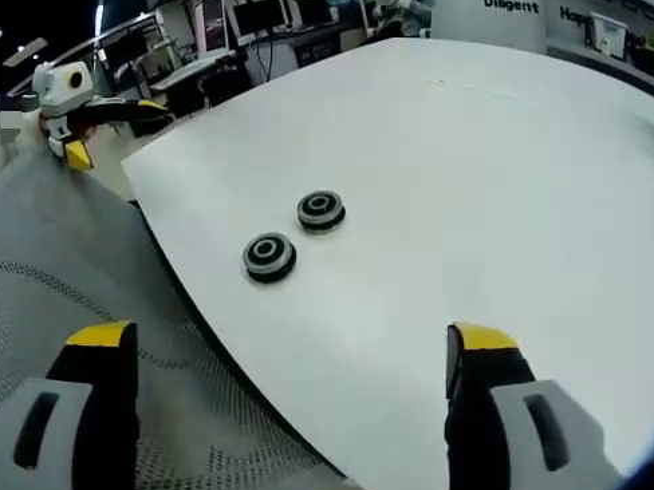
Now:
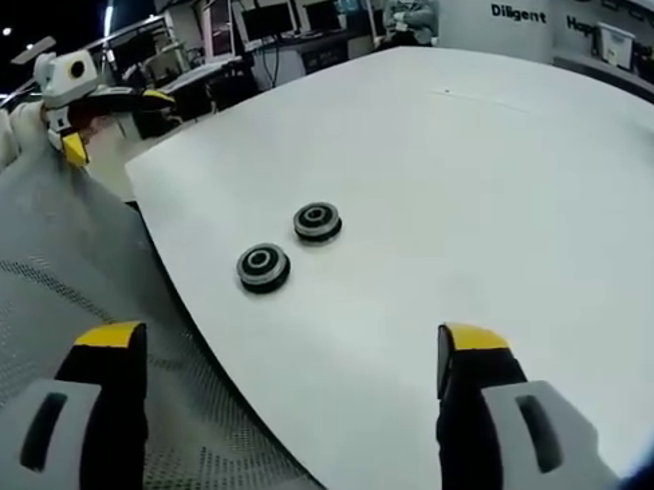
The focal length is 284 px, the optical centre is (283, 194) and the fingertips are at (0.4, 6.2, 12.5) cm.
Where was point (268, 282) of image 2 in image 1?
[273, 272]
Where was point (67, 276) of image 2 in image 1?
[68, 275]
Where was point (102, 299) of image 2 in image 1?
[103, 297]
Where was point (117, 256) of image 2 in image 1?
[118, 254]
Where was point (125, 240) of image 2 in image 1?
[126, 238]
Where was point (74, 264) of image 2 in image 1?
[75, 263]
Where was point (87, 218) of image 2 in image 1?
[88, 218]
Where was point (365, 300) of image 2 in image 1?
[371, 288]
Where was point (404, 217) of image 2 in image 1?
[405, 205]
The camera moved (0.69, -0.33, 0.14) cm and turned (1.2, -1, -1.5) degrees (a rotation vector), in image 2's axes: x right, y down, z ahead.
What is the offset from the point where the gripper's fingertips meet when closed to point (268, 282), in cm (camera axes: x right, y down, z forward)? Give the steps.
Same point in image 1: (273, 272)
Lens distortion: small
Without the rotation = (273, 272) rotated by (-1.2, 1, 1.5) degrees = (276, 278)
Shift in x = 276 - 268 = 8 px, too small to triangulate
Depth by eye ≈ 21.2 cm
Right of the camera ≈ -1.2 cm
Down from the camera ≈ 6.8 cm
From the fingertips = (right, down, depth) - fingertips = (-1.2, 6.8, 21.2) - (0.4, 6.2, 12.5) = (-1.6, 0.6, 8.7) cm
Between the fingers? no
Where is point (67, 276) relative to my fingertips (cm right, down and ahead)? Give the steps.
Same point in image 1: (68, 275)
Lens distortion: too large to triangulate
Depth by eye ≈ 16.6 cm
Right of the camera ≈ -16.7 cm
Down from the camera ≈ 6.3 cm
From the fingertips = (right, down, depth) - fingertips = (-16.7, 6.3, 16.6) - (0.4, 6.2, 12.5) = (-17.1, 0.1, 4.1) cm
Between the fingers? no
